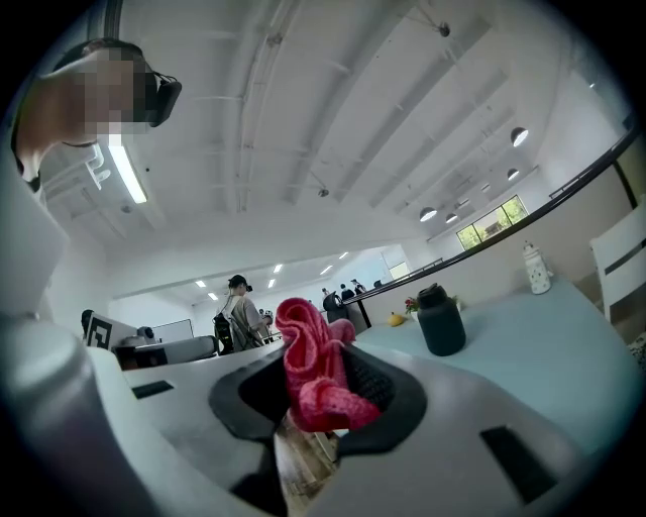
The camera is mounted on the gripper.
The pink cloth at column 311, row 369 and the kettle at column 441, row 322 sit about 0.48 m from each other.
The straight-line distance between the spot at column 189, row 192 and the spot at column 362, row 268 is 5.65 m.
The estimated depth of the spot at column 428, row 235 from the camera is 5.81 m.
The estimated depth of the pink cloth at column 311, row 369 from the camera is 0.07 m.
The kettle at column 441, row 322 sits 0.37 m from the camera.
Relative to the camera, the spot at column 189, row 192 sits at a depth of 1.98 m.
